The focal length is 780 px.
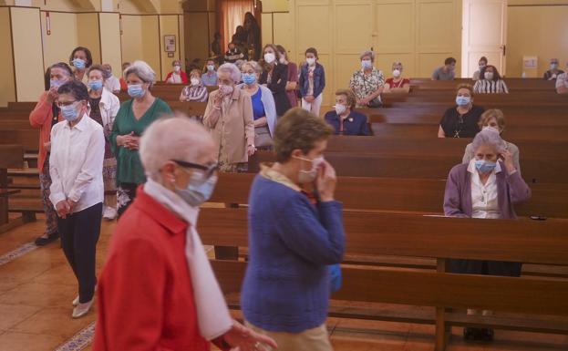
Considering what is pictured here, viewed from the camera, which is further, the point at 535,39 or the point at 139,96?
the point at 535,39

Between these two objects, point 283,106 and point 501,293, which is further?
point 283,106

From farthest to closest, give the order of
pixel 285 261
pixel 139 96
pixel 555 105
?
pixel 555 105 > pixel 139 96 > pixel 285 261

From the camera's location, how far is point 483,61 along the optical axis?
15.4 metres

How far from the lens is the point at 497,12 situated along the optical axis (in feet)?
61.3

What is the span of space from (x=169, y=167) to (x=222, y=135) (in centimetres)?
425

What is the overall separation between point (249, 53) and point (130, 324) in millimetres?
19221

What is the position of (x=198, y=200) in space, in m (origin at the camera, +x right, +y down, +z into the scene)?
(-0.22, 0.06, 2.00)

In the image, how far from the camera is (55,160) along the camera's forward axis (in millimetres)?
4676

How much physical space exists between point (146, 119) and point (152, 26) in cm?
1486

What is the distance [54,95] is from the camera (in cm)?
593

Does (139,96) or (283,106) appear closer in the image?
(139,96)

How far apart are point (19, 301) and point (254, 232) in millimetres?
3208

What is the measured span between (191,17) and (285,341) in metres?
20.6

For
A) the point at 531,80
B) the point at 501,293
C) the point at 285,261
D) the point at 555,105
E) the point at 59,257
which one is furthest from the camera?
the point at 531,80

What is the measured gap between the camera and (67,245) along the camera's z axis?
4.84 m

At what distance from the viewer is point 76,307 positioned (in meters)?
4.96

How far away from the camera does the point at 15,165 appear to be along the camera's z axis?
23.1 ft

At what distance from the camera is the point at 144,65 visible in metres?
5.17

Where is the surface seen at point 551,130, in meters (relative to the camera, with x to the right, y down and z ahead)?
(2.58, -0.43, 7.48)

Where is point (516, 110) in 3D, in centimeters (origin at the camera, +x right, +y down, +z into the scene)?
(267, -74, 891)

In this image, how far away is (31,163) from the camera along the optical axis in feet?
30.8

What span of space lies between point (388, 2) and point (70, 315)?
14.0m
